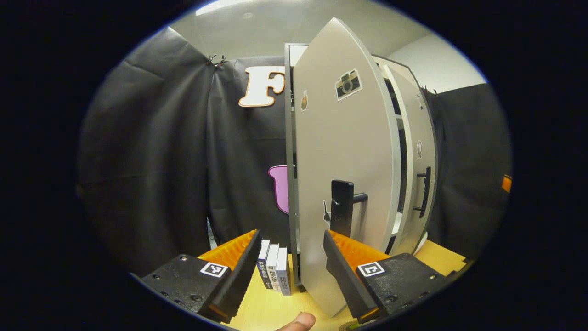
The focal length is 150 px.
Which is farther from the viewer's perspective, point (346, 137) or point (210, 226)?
point (210, 226)

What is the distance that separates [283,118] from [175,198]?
0.621m

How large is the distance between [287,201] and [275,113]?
1.627ft

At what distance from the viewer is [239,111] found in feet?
2.149

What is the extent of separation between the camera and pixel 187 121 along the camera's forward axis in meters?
0.471

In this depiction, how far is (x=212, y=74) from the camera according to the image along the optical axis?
0.595 meters

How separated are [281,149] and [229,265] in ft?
2.128

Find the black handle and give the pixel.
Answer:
(342, 207)

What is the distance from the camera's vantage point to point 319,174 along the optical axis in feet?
0.804

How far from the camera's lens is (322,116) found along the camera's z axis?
225 millimetres

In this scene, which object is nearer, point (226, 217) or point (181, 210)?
point (181, 210)

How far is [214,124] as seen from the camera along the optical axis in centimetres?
62.7

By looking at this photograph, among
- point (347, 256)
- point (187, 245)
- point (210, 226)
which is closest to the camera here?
point (347, 256)

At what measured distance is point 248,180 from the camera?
696 millimetres

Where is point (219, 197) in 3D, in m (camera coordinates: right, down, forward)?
(-0.361, 0.164, 0.642)

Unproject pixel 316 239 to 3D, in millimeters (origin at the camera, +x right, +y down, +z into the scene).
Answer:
(47, 163, 260)

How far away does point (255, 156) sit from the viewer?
69.5 cm

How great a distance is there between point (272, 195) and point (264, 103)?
20.51 inches
